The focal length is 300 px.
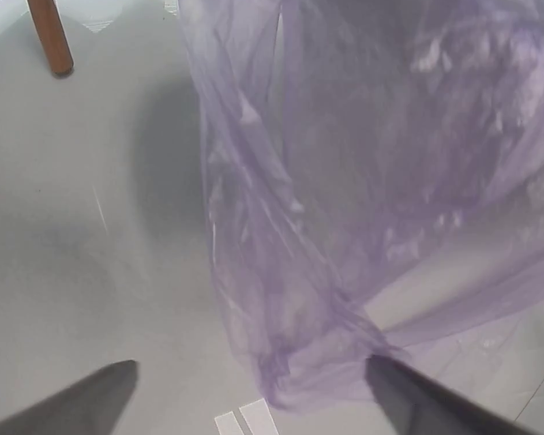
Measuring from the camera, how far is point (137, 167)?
26.8 centimetres

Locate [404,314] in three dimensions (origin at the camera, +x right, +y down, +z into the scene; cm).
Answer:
(13.3, 9.6, 27.9)

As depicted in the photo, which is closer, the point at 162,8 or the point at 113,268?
the point at 113,268

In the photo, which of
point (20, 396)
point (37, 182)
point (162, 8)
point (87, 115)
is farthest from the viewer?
point (162, 8)

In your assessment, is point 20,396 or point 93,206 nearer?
point 20,396

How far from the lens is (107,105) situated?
0.286 m

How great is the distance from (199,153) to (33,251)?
184mm

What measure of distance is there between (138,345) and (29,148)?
0.729 ft

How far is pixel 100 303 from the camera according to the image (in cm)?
21.0

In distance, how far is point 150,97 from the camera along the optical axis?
307 mm

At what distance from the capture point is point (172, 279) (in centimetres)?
23.7

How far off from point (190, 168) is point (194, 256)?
0.091 m

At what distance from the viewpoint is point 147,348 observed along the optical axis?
0.207 m

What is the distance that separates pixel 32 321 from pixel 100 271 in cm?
7.1

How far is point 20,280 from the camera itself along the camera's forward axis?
0.193m

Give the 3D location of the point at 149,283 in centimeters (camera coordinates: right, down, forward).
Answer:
(-10.0, 5.5, 22.9)

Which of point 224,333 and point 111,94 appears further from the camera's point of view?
point 111,94

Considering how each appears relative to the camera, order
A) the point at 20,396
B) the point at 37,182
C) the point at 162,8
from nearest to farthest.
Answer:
the point at 20,396, the point at 37,182, the point at 162,8

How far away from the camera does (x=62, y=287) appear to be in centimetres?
20.4

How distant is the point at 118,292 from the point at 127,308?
15mm

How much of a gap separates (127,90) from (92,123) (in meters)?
0.061

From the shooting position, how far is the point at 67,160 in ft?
0.812

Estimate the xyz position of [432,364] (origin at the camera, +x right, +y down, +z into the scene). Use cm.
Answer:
(16.8, 15.1, 27.1)
